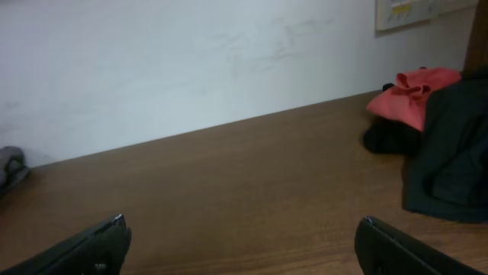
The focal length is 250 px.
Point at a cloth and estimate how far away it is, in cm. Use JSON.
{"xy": [399, 105], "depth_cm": 43.5}
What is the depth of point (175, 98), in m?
0.61
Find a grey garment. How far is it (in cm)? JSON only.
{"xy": [14, 170], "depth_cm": 59.7}
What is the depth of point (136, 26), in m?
0.53
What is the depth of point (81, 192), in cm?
50.5
